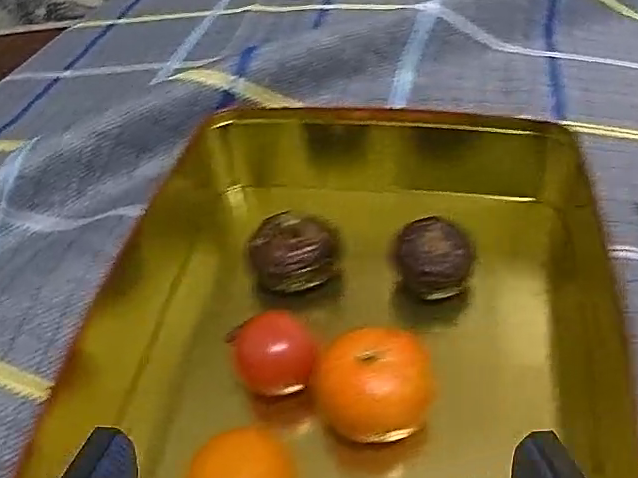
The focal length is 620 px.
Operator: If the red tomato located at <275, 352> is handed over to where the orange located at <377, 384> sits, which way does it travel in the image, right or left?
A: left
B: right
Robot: B
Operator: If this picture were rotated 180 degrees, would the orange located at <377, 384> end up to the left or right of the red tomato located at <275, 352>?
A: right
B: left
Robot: B
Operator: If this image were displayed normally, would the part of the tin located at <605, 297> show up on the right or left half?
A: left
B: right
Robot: B
